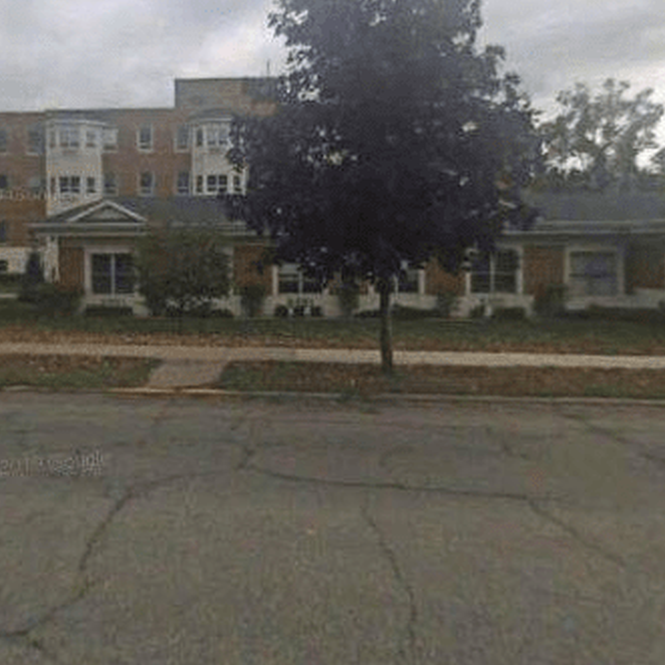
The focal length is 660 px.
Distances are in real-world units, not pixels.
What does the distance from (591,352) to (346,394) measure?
6.53 meters

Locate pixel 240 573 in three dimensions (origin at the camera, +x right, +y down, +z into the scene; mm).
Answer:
(-541, 1343, 3904)

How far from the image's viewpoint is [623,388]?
33.7ft

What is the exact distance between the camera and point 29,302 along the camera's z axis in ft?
71.6

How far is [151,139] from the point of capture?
45657 mm

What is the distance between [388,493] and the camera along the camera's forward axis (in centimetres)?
547

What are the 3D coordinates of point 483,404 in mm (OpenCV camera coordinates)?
(1991, 915, 9363)

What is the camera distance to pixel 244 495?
17.2 ft

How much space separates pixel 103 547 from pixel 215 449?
7.94 feet

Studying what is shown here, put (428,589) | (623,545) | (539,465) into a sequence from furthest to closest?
(539,465) → (623,545) → (428,589)

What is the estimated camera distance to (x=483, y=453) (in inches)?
269

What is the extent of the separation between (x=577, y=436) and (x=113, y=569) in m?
5.43

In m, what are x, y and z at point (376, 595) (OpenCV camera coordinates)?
(0.21, 1.37, 3.76)

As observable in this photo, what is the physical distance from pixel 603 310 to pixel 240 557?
20324mm

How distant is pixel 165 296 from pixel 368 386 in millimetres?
8353

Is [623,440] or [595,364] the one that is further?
[595,364]

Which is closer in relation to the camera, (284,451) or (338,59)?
(284,451)

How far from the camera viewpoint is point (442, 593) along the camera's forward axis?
3834mm

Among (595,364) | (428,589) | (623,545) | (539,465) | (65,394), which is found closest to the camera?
(428,589)

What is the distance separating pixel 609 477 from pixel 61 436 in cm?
521

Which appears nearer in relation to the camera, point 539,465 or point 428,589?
point 428,589

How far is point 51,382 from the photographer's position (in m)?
9.57

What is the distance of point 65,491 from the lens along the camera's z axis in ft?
16.8
